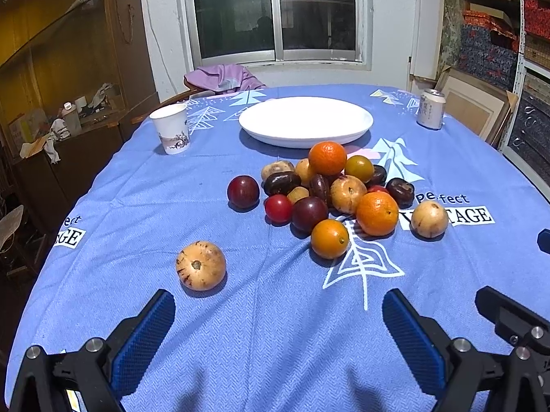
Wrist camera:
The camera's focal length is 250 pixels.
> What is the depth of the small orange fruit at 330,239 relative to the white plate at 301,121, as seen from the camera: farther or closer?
Closer.
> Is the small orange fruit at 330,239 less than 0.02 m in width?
No.
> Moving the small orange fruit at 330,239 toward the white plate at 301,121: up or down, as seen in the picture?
Up.
